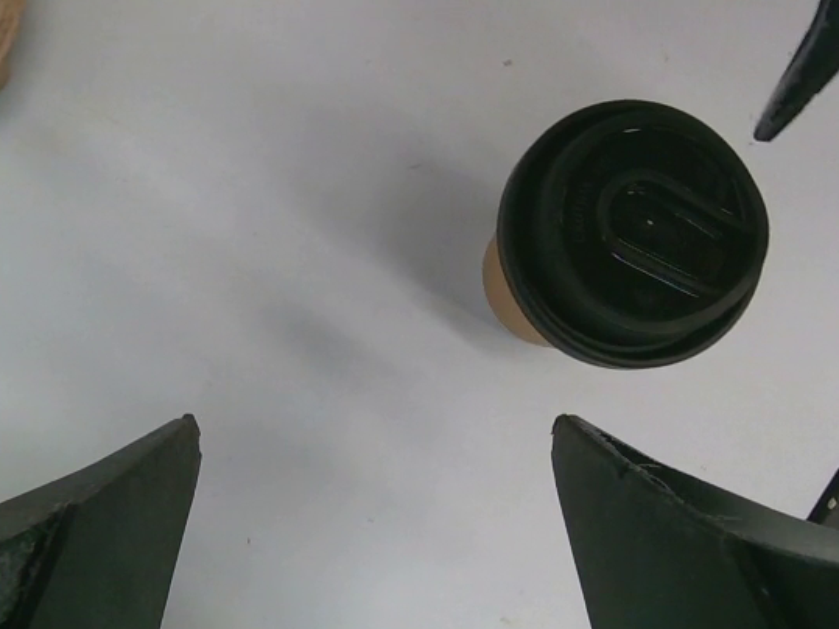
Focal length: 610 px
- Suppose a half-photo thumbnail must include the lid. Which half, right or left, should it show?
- Right.
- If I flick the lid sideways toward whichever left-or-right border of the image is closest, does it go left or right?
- Right.
